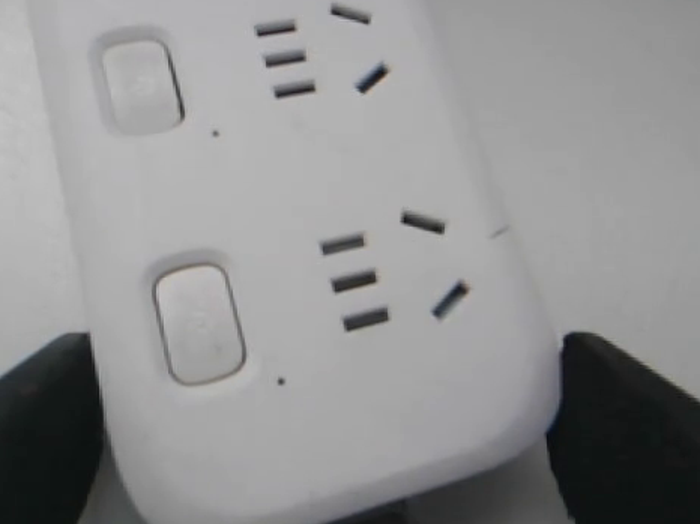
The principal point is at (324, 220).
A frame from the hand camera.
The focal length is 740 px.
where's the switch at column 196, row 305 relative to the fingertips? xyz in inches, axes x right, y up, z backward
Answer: -0.7, 0.8, 0.8
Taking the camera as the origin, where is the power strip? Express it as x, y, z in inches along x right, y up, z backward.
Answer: 0.0, -0.7, -3.9
